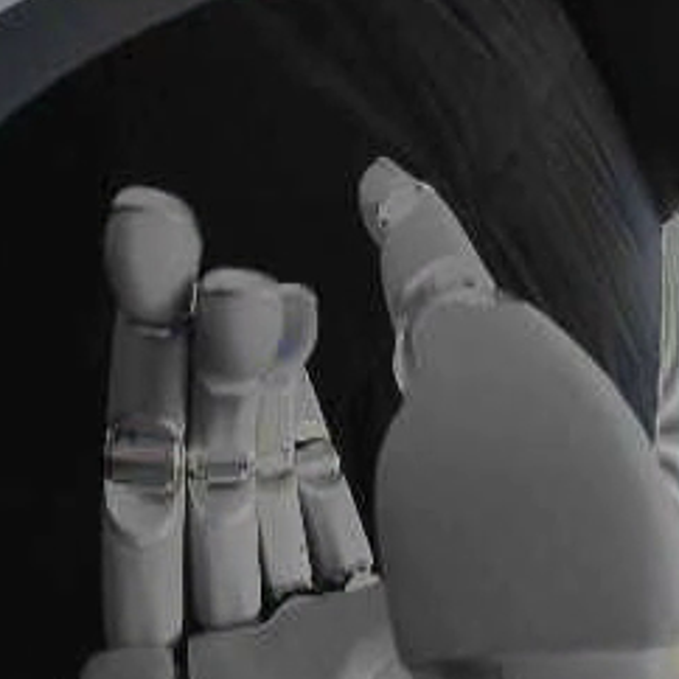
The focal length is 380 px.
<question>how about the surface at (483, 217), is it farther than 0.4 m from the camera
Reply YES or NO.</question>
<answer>YES</answer>
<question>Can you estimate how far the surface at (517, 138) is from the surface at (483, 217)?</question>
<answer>My estimate is 43.2 cm.</answer>
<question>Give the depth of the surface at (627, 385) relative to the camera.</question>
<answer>I'd estimate 143.6 cm.</answer>
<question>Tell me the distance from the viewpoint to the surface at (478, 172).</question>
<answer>The surface at (478, 172) sits about 105.3 cm away.</answer>
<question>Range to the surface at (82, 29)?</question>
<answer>17.3 cm or so.</answer>
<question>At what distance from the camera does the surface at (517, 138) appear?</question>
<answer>Roughly 121.9 cm from the viewpoint.</answer>
